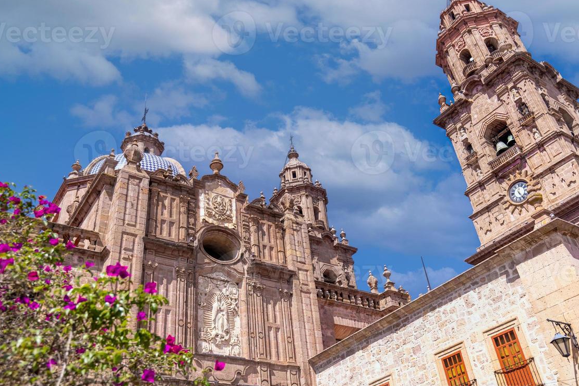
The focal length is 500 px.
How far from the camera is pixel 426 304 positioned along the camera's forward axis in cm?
1788

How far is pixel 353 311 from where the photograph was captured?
25506 millimetres

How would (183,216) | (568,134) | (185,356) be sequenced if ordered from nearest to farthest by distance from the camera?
(185,356) → (183,216) → (568,134)

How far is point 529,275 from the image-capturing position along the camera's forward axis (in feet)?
48.7

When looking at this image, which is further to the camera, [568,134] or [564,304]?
[568,134]

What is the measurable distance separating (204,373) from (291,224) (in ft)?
51.3

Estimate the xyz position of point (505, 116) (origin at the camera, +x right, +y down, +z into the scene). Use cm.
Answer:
(1792, -641, 4197)

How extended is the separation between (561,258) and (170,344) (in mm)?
10727

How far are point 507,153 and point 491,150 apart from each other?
2.10 m

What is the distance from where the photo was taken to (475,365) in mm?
15691

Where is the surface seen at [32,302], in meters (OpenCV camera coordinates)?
(-4.91, 2.08, 9.46)

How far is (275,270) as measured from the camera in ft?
76.4

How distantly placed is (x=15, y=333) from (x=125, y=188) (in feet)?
41.1

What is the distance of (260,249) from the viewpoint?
2374 cm

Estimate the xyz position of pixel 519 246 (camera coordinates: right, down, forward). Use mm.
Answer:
(6831, 1591, 15234)

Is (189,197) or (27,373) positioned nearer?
(27,373)

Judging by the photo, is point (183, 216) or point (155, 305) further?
point (183, 216)

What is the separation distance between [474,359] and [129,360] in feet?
34.5

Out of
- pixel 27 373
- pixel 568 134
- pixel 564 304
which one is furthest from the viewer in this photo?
pixel 568 134

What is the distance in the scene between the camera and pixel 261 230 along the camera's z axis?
80.1 ft

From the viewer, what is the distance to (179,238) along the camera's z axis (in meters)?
21.4

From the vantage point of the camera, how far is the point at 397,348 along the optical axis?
18.4 meters

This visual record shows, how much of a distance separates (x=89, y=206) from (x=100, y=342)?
1454 centimetres
